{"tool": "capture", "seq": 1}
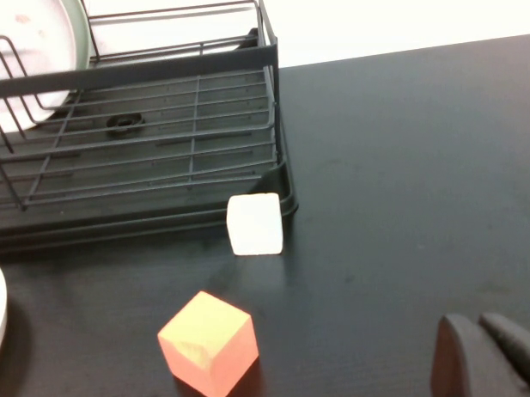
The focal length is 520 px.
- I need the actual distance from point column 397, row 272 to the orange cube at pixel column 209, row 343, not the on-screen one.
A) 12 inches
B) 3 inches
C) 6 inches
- C)
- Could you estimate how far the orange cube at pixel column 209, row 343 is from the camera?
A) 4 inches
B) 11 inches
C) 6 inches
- B)
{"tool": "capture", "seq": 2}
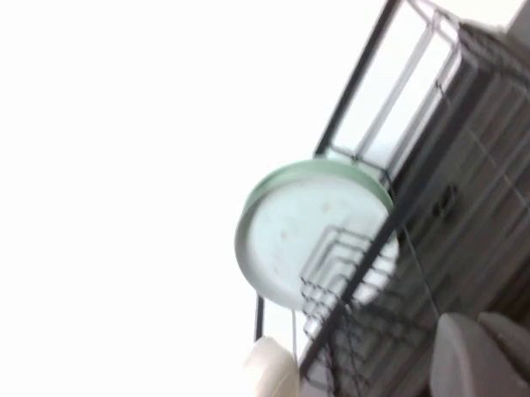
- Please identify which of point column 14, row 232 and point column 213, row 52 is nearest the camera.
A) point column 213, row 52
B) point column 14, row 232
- A)
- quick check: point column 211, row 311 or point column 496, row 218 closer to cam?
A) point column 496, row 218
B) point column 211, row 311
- A)
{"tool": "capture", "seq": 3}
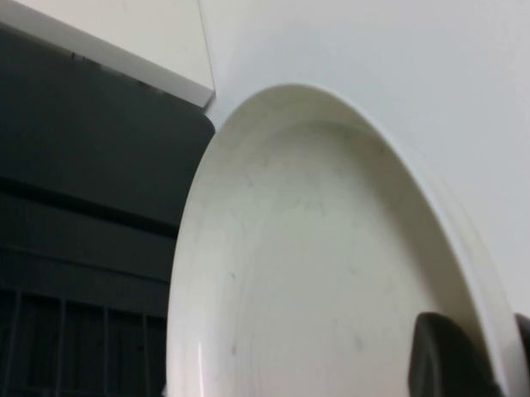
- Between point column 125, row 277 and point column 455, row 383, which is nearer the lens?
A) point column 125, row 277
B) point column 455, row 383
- B)
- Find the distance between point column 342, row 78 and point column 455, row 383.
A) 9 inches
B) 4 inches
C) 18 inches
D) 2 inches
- C)
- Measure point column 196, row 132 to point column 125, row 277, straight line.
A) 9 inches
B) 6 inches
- A)
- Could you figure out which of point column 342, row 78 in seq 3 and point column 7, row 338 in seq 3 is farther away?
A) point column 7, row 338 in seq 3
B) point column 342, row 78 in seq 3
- B)
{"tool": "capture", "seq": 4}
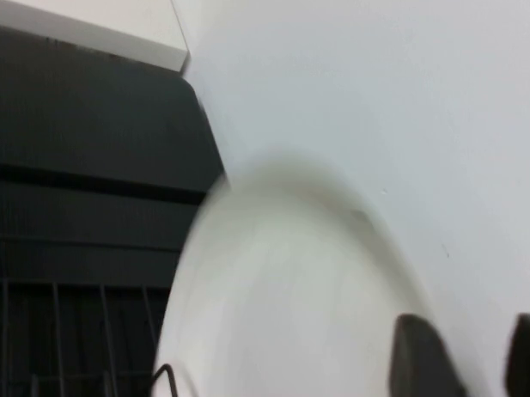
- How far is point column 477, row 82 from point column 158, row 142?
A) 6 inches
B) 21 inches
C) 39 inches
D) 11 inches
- D)
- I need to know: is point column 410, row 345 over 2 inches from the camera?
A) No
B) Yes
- B)
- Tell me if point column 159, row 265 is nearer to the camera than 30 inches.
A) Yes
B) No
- A)
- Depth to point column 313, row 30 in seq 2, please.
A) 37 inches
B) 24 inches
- B)
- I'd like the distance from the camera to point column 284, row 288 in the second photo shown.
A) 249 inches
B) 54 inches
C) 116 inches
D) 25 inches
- D)
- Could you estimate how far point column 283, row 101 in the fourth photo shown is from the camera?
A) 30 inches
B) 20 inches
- B)
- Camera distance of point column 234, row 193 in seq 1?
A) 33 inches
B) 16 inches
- B)
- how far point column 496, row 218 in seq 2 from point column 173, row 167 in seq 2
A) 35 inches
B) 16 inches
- B)
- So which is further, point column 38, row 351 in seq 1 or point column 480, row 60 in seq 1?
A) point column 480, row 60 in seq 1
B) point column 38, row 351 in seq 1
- A)
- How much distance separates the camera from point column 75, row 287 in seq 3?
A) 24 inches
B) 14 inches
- B)
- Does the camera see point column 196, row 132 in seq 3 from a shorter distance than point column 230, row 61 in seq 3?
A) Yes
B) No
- A)
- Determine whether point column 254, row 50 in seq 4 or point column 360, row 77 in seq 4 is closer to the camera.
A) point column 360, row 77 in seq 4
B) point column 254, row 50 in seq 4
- A)
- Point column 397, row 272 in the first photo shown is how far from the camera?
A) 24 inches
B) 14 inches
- B)
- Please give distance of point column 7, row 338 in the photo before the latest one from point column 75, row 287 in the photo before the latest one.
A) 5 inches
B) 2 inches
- B)
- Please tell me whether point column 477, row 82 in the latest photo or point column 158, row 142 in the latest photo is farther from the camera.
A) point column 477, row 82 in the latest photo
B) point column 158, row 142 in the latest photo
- B)
